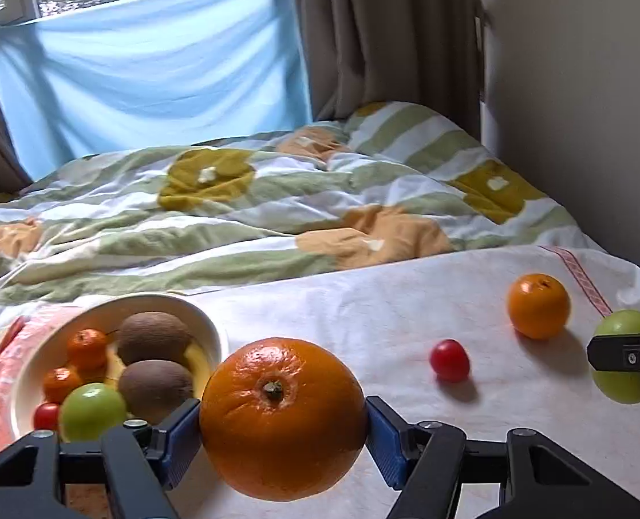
**Question:** Report the point-to-point distance between point <539, 55> and the green fruit at <93, 411>. Measure in cm. Digits only.
**Answer:** 131.6

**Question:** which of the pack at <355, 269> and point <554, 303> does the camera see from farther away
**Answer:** Can't see any pack

**Question:** the depth at the striped floral duvet at <204, 218> (cm)? Digits only.
**Answer:** 89.6

**Question:** Point to a cream bowl, then give the depth in cm.
**Answer:** <206, 321>, 34.8 cm

